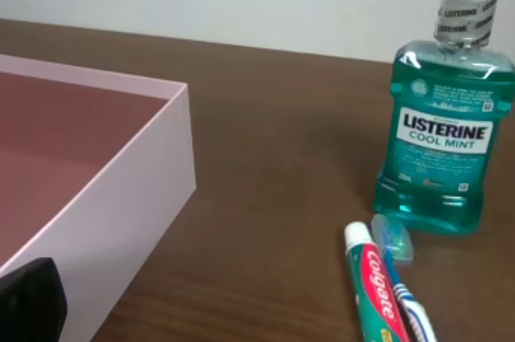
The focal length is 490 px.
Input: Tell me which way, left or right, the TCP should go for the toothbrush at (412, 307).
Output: right
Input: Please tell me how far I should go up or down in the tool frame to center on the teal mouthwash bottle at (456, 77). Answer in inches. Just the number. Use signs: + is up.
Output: -1.5
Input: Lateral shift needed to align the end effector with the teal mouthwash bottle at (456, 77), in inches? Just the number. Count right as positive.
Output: 3.7
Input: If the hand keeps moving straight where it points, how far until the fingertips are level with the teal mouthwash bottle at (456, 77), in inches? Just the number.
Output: 8.1
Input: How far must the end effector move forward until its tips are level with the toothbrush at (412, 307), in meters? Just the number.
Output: 0.135
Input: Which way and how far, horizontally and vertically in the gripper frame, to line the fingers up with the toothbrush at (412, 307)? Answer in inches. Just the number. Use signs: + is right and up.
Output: 2.5, -6.0
